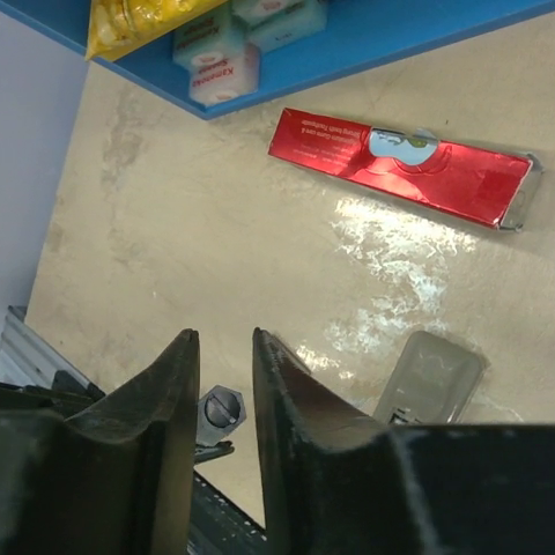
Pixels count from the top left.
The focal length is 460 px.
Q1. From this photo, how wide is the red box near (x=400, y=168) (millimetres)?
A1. I'd say 42 mm.

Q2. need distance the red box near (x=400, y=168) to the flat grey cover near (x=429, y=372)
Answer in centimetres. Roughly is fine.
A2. That's roughly 14 cm.

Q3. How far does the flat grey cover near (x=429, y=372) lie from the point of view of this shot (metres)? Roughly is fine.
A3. 0.30 m from the camera.

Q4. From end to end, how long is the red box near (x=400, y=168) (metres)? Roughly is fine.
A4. It's 0.19 m long.

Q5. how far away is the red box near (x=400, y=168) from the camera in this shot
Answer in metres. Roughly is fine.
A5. Depth: 0.30 m.

